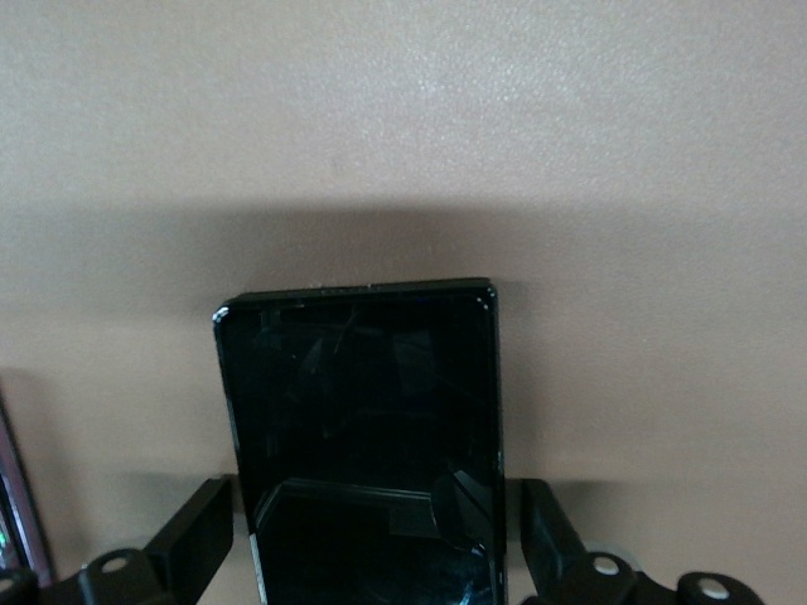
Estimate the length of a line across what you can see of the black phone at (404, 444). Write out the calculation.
Real size ~ 6.7 cm
Edges: (236, 451), (501, 441)
Size in pixels = sqrt((501 - 236)**2 + (451 - 441)**2) = 265 px
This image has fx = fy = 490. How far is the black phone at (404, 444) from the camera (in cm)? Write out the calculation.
Distance = focal length * real size / size in pixels = 490 * 6.7 / 265 = 12.4 cm
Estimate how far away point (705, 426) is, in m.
0.133
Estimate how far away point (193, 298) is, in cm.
12.9
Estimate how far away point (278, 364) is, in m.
0.119
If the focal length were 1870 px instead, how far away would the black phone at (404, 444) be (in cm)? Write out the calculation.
Distance = focal length * real size / size in pixels = 1870 * 6.7 / 265 = 47.3 cm
